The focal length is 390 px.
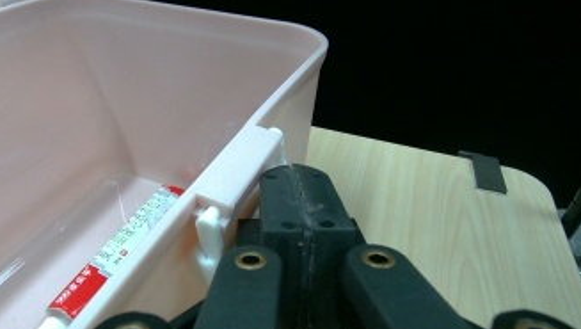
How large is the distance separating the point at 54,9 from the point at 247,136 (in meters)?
0.180

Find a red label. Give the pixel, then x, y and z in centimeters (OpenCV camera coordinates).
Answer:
[79,292], at (-10.0, 6.0, 17.2)

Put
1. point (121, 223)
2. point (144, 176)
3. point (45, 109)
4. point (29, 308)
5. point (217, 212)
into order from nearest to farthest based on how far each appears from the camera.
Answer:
point (217, 212), point (29, 308), point (45, 109), point (121, 223), point (144, 176)

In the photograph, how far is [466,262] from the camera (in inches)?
9.48

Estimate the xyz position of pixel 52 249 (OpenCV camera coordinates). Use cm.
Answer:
(-14.2, 5.1, 21.6)

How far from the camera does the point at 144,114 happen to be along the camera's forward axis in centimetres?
23.9

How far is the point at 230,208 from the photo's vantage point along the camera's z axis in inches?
2.85

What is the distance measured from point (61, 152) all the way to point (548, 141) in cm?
77.6

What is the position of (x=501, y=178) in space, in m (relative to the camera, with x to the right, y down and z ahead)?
(0.161, 0.011, 0.308)

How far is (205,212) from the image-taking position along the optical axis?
7.2cm

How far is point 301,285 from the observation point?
0.077 meters

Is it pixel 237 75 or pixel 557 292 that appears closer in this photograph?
pixel 237 75

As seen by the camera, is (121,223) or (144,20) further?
(121,223)

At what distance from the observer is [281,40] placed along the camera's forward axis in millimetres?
181

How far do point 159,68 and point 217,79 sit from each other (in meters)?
0.038

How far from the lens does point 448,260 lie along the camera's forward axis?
0.241 m

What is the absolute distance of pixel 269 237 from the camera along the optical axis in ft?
0.241

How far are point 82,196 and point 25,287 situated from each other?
7.1cm
